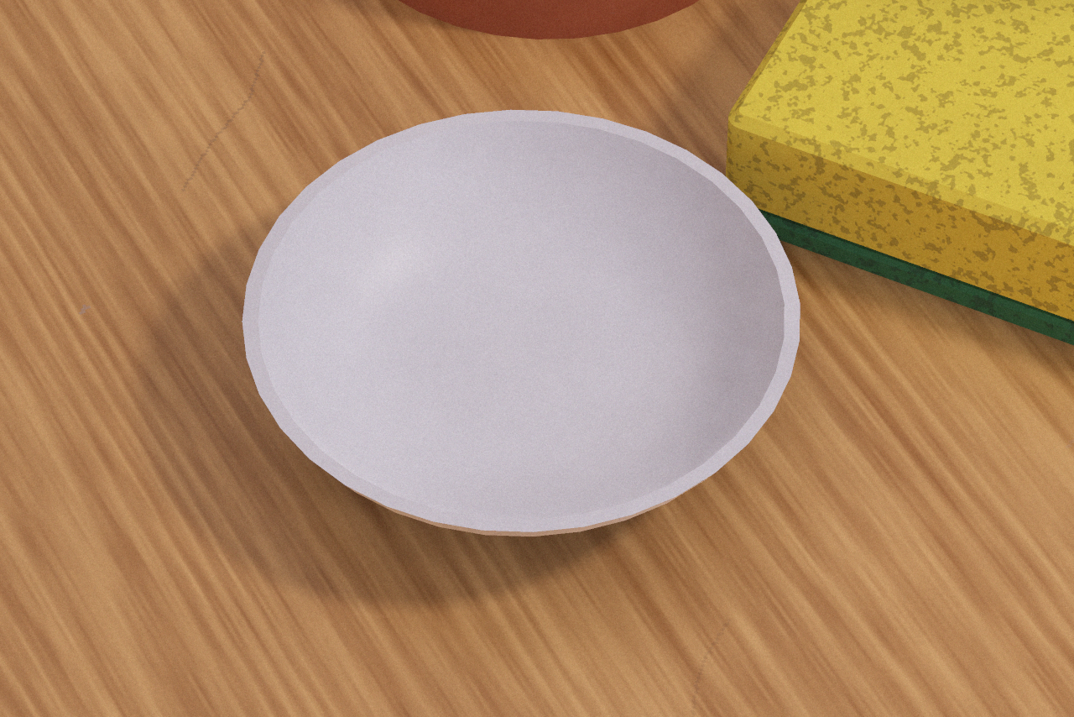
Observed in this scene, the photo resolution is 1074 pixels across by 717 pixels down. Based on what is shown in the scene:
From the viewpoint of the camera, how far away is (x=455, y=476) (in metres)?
0.835

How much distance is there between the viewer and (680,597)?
0.821 meters

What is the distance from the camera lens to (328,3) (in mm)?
923

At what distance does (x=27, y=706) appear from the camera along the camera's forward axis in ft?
2.641

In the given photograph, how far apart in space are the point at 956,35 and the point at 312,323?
14.2cm

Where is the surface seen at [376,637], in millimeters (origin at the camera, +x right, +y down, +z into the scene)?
(-30, 52, 815)

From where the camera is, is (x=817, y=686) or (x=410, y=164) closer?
(x=817, y=686)

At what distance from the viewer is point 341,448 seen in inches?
32.60

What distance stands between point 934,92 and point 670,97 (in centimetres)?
6.6

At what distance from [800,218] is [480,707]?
130mm

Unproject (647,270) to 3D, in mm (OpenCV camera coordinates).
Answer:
(22, -17, 864)

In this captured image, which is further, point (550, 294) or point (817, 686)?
point (550, 294)

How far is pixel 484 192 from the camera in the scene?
0.871 m

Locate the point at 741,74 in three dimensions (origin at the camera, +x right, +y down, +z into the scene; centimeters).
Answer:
(4.3, -5.9, 90.9)

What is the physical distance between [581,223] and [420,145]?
3.6 cm

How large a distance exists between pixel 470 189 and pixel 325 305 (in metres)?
0.040

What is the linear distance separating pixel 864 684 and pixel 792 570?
2.9 cm

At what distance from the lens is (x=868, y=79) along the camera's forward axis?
2.839ft

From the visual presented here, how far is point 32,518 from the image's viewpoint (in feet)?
2.734

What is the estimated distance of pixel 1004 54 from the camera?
0.870 meters
